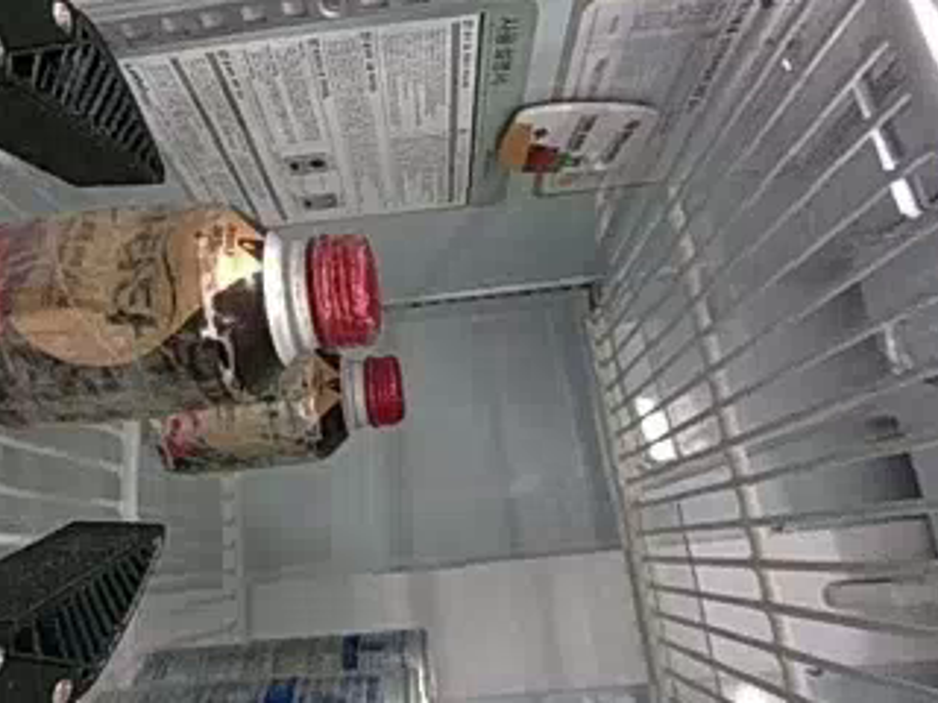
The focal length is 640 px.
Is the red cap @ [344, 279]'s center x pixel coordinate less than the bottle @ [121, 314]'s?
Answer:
no
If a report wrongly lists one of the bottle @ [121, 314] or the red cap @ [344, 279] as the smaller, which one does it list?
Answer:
the bottle
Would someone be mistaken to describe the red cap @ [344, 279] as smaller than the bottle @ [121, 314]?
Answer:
no
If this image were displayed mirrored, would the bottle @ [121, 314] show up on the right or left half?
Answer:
right
